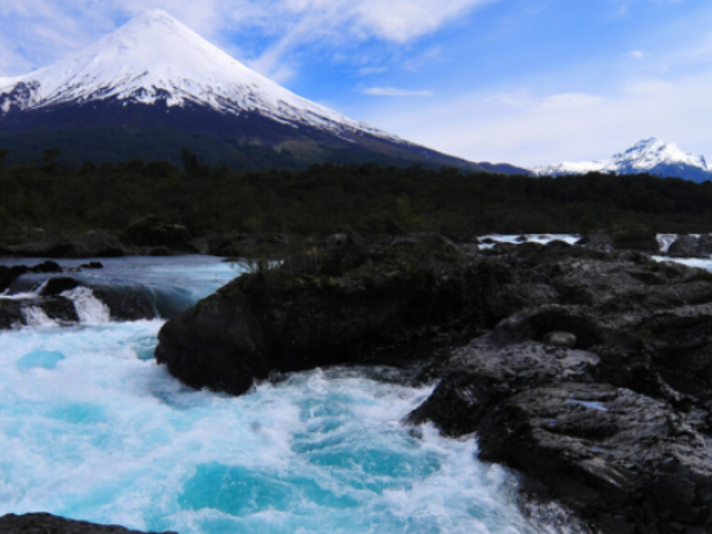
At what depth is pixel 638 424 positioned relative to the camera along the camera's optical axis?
5.39 metres

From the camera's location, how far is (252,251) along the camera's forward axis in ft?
32.0

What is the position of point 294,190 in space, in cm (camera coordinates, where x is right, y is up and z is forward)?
(-735, 883, 6153)

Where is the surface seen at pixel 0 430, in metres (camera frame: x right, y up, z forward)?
(-4.22, -1.95, 5.82)

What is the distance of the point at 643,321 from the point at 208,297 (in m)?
7.26

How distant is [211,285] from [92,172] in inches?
1924

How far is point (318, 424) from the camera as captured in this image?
684 cm

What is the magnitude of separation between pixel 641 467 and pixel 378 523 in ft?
6.99

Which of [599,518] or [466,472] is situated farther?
[466,472]

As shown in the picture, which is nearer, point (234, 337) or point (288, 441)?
point (288, 441)

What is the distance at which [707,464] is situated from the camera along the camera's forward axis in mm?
4737

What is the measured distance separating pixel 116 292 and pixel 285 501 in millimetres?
11091

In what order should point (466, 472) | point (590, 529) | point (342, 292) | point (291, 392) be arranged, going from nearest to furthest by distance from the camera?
point (590, 529) < point (466, 472) < point (291, 392) < point (342, 292)

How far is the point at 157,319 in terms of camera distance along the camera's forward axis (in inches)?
533

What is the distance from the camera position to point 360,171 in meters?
74.4

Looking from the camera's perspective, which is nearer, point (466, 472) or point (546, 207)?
point (466, 472)

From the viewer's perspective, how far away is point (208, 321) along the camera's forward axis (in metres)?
8.45

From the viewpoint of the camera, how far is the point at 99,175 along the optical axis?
176 feet

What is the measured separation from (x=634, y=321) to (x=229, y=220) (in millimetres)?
41032

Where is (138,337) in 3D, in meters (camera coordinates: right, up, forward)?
(-4.64, -1.51, 10.87)

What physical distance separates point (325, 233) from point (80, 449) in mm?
37475

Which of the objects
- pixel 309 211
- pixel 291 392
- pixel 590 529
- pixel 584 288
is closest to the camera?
pixel 590 529

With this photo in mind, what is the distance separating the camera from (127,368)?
871 cm
